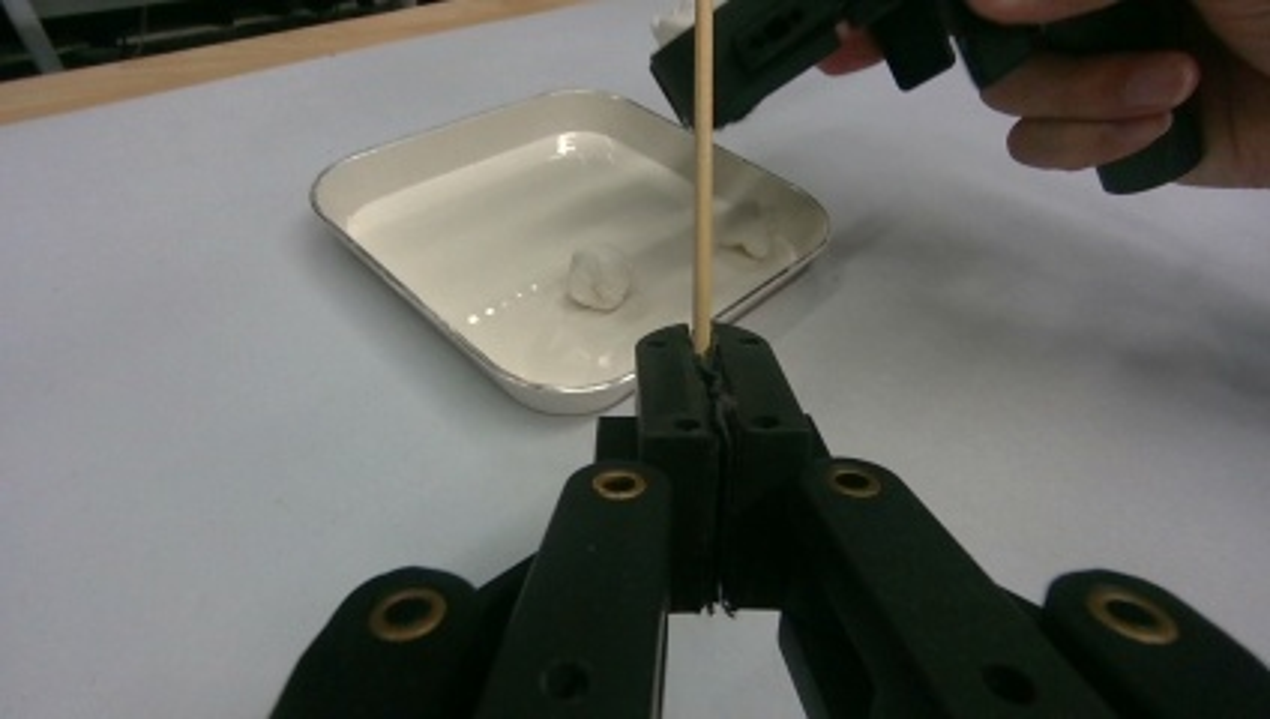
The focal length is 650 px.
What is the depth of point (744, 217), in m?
0.266
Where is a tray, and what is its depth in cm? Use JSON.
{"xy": [453, 157], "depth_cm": 27.4}
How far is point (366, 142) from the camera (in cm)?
29.4
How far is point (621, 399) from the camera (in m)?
0.195
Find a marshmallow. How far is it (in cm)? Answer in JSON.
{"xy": [600, 277], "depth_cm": 23.0}
